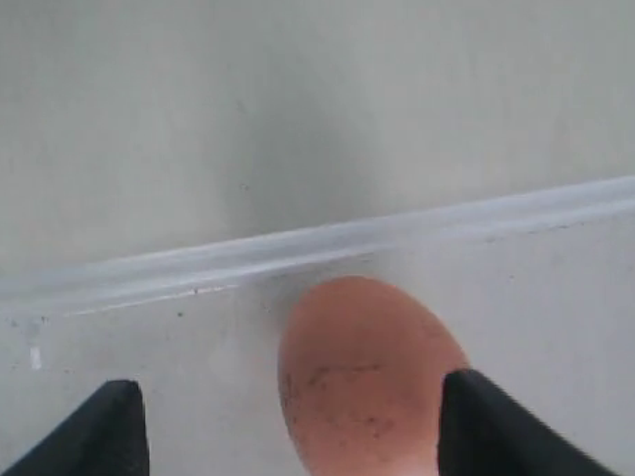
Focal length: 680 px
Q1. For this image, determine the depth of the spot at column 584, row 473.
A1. Looks like 85 mm.

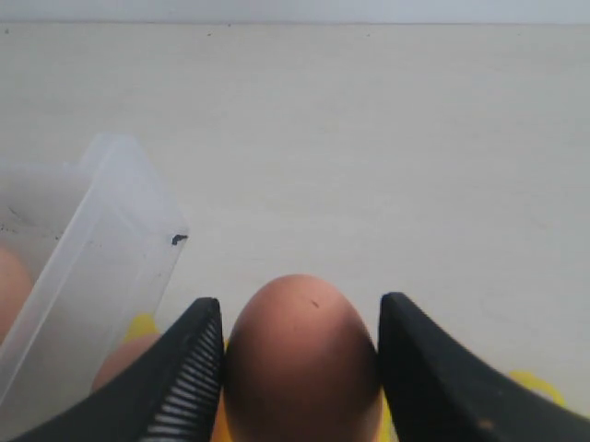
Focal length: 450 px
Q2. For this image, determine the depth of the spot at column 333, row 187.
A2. Looks like 250 mm.

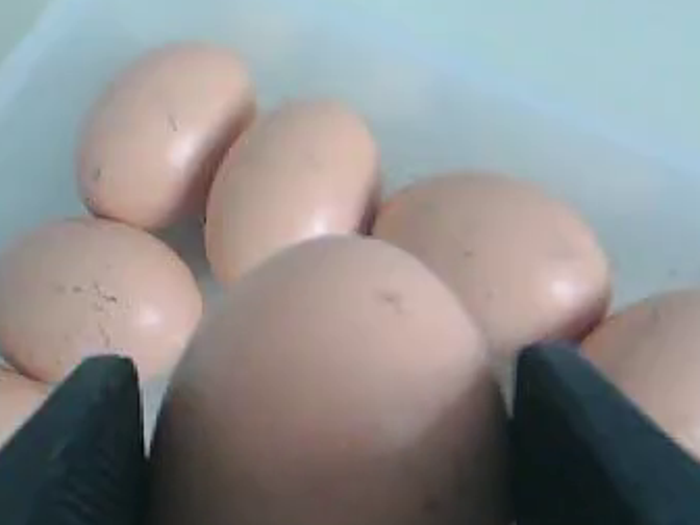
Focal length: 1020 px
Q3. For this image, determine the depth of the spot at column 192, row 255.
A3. Looks like 283 mm.

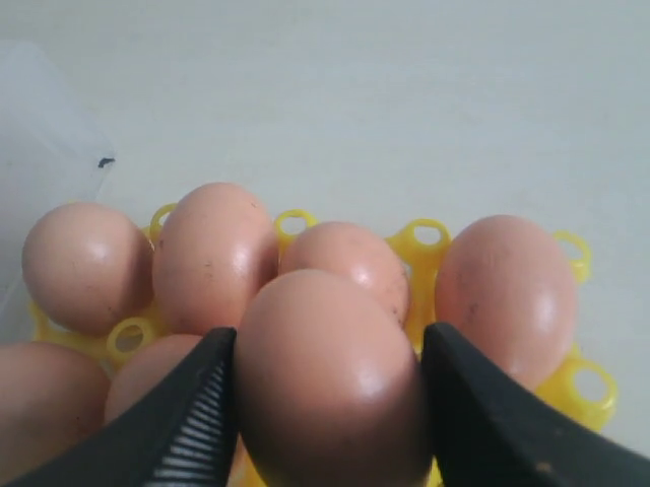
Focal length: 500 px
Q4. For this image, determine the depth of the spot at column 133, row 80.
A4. Looks like 287 mm.

